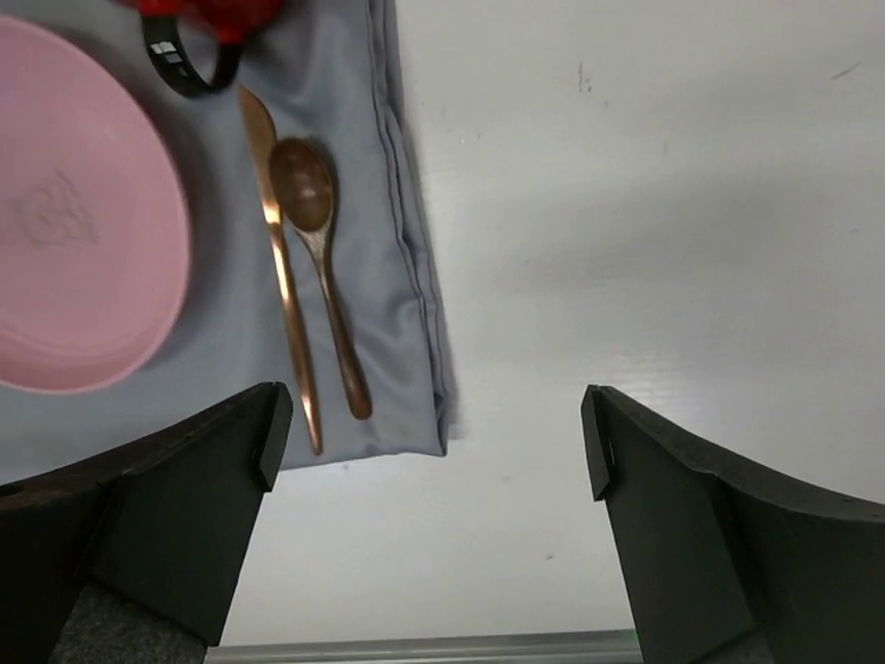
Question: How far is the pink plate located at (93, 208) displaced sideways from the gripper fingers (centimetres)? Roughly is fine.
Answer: Left: 20 cm

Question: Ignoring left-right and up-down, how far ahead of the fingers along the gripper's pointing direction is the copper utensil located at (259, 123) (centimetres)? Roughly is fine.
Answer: Approximately 18 cm

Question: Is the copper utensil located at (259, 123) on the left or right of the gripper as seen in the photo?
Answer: Left

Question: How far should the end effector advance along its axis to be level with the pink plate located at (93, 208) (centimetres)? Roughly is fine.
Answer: Approximately 17 cm

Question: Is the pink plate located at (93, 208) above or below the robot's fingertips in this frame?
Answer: Above

